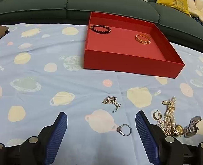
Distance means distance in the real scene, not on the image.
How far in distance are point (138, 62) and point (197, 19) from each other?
139.5 cm

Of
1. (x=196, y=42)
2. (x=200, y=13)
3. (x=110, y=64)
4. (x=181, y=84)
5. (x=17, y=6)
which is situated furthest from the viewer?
(x=200, y=13)

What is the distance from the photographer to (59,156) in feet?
0.498

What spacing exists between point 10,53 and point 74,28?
0.214 meters

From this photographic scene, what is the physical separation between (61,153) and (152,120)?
0.162 meters

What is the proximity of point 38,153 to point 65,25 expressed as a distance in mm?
416

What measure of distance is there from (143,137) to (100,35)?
0.339 metres

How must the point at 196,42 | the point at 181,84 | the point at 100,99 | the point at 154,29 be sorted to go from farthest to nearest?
1. the point at 196,42
2. the point at 154,29
3. the point at 181,84
4. the point at 100,99

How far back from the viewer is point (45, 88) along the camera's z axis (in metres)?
0.224

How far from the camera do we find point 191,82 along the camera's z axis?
0.994ft

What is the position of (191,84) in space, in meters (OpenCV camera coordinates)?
(0.255, 0.006, 0.298)

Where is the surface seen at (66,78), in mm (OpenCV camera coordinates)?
(-70, -8, 249)

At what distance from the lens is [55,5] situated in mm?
761

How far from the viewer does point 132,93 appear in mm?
247

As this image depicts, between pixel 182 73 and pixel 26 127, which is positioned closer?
pixel 26 127

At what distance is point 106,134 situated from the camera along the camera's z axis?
0.185 metres

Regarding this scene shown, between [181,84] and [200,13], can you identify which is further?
[200,13]

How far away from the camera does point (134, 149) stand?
0.174 metres

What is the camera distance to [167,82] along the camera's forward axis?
285 mm

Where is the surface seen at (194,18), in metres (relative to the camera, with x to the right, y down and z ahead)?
(1.031, -0.712, 1.020)

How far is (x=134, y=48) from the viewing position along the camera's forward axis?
14.24 inches

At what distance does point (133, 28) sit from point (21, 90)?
16.29 inches

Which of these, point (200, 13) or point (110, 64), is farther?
point (200, 13)
